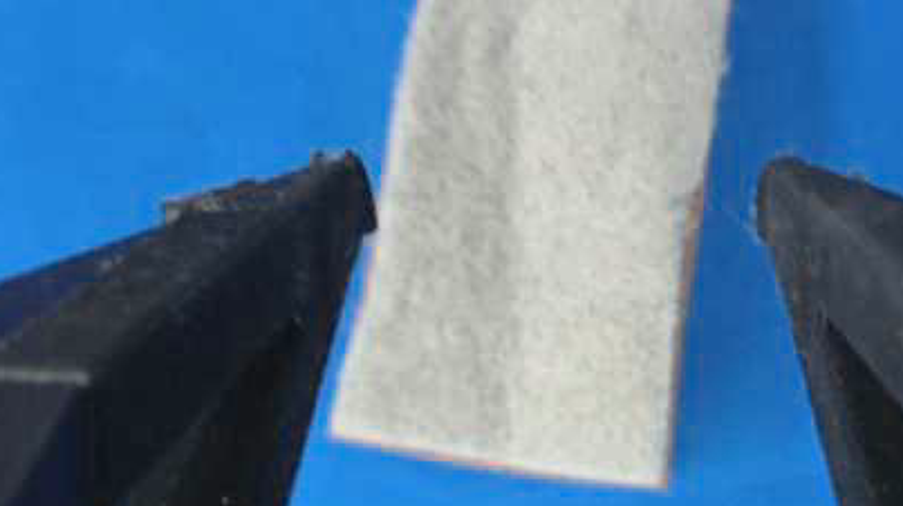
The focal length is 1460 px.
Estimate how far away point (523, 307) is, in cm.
24.4
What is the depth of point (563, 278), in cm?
24.4
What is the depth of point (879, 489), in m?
0.127
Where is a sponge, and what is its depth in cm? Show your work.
Location: (543, 175)
Endpoints: (391, 135), (701, 182)
Apparent span = √((701 - 391)² + (182 - 135)²) = 314 px
Actual span ≈ 5.3 cm
Depth = focal length × actual span / apparent span = 1460 × 5.3 / 314 = 24.6 cm
